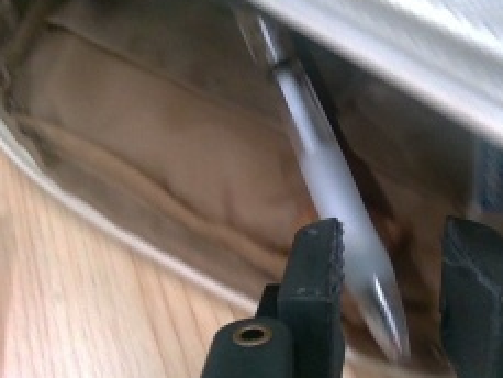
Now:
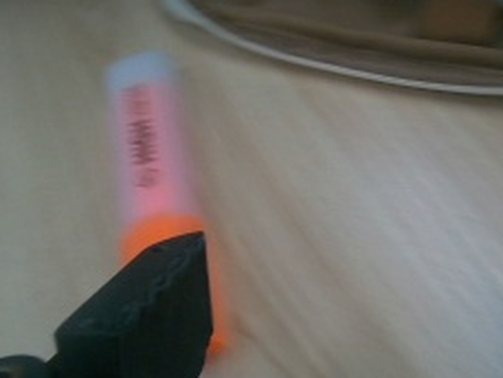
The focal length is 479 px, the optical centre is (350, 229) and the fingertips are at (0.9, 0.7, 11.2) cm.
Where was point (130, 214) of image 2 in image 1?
out of view
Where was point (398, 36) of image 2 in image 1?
[254, 243]
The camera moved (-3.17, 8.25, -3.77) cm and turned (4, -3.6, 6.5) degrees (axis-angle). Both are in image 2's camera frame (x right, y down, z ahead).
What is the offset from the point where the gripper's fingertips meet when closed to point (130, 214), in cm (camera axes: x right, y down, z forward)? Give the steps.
Same point in image 1: out of view, so can't triangulate
Depth by eye: about 14.3 cm
Right of the camera = (x - centre x) * depth / focal length = (130 - 350) * 14.3 / 479 = -6.6 cm
Down from the camera = (y - centre y) * depth / focal length = (214 - 229) * 14.3 / 479 = -0.4 cm
Offset = (right, down, depth) - fingertips = (-6.6, -0.4, 14.3) - (0.9, 0.7, 11.2) = (-7.5, -1.1, 3.1) cm
Between the fingers? no
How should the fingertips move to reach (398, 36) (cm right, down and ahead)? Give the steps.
Same point in image 1: (254, 243)
Lens distortion: small
Corrected for the turn = (254, 243) rotated by (-4, 3.6, -6.5) degrees = (289, 285)
Shift in y = 285 - 36 = 249 px
Pixels from centre = 285 - 229 = 56 px
Depth = (focal length * move down - pixels from centre * move ahead) / shift = (479 * 8.25 - 56 * (-3.77)) / 249 = (3951.75 - (-211.12)) / 249 = 4162.87 / 249 = 16.7 cm
Right of the camera = (x - centre x) * depth / focal length = (398 - 350) * 16.7 / 479 = 1.7 cm
Down from the camera = (y - centre y) * depth / focal length = (36 - 229) * 16.7 / 479 = -6.7 cm
Offset = (right, down, depth) - fingertips = (1.7, -6.7, 16.7) - (0.9, 0.7, 11.2) = (0.8, -7.4, 5.5) cm
Between the fingers? no
